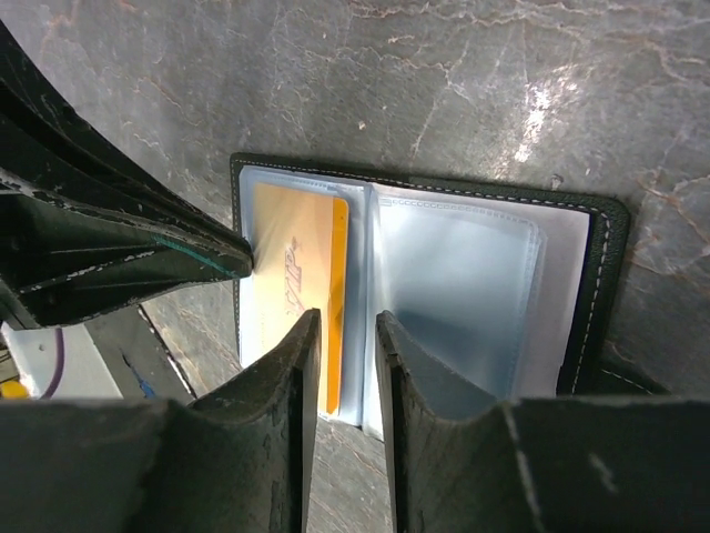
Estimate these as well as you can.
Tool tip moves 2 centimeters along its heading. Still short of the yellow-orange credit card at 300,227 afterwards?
yes
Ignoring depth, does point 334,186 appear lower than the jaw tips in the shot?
No.
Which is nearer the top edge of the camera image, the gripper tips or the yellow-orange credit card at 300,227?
The yellow-orange credit card at 300,227 is closer to the top edge than the gripper tips.
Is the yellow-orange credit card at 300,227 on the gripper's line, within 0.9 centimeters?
no
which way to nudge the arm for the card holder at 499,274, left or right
Right for the card holder at 499,274.
